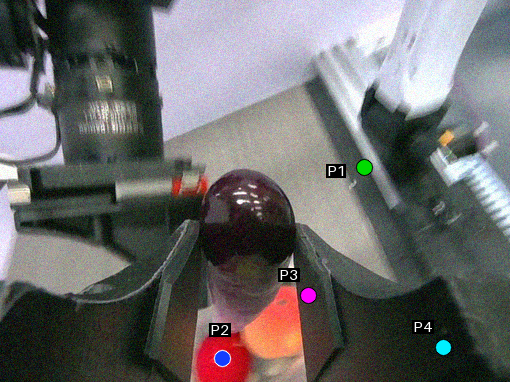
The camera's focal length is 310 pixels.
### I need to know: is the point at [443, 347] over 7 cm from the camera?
No

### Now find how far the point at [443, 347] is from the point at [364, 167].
About 46.8 cm

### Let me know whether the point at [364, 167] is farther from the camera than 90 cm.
No

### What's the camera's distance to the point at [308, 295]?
About 10.8 cm

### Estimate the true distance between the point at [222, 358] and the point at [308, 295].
About 25.5 cm

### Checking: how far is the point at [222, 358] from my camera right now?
About 31.8 cm

